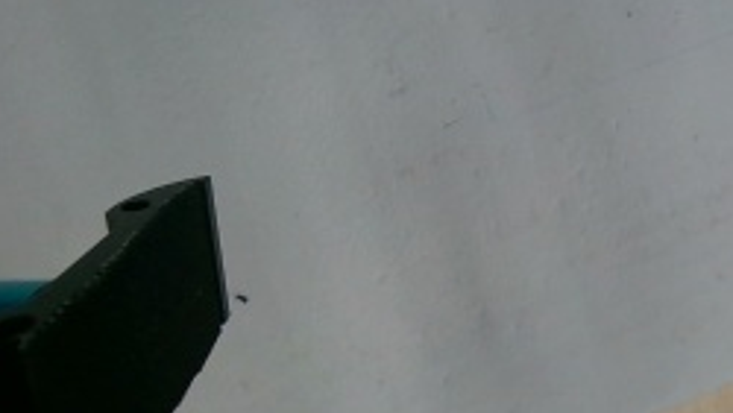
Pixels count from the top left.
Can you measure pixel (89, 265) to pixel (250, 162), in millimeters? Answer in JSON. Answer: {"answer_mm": 146}
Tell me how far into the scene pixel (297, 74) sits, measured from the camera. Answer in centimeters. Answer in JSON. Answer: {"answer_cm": 21.5}
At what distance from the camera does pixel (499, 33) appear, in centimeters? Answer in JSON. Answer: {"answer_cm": 21.1}
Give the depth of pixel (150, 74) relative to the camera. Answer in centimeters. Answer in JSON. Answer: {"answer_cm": 21.6}
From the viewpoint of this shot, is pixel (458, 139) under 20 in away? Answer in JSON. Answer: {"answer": true}
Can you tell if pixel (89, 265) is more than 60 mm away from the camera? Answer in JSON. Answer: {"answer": true}
